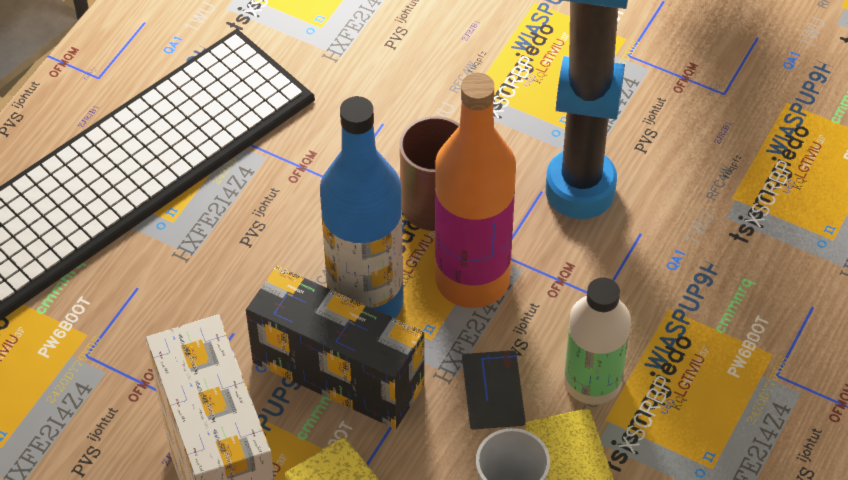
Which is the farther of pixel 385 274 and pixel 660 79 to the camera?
pixel 660 79

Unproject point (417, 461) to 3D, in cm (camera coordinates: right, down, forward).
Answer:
(-0.6, 21.1, 194.4)

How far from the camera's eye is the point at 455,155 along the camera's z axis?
1883 mm

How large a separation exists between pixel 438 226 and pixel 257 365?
22.7cm

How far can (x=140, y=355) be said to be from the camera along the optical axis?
2.015 metres

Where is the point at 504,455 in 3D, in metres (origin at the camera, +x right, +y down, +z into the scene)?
(0.074, 0.198, 1.877)

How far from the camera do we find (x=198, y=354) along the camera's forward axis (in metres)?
1.776

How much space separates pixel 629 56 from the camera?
2.238 meters

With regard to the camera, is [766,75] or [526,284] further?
[766,75]

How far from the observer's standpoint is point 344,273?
1956mm

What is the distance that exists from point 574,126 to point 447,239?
174mm

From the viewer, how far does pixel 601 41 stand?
1.833 m

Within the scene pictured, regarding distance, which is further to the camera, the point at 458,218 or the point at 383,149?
the point at 383,149

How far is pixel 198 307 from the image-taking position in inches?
80.61

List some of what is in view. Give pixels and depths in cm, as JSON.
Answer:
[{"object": "box", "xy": [207, 405], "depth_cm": 174.6}]

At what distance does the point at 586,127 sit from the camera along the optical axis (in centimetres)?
200.7

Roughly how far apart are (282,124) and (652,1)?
1.455 ft

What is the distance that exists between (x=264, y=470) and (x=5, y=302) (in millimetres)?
428
